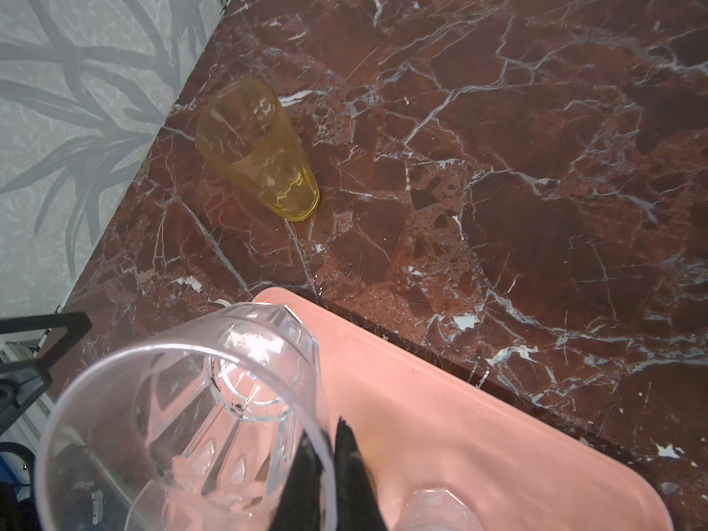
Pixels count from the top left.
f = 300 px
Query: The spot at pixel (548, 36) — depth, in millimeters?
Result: about 362mm
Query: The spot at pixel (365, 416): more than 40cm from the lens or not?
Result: no
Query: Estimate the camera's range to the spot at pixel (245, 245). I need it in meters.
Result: about 0.386m
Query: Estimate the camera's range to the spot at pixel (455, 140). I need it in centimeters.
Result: about 35.4cm
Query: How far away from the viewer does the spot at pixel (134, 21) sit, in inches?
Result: about 18.6in
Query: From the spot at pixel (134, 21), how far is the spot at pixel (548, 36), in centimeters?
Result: about 61.3cm
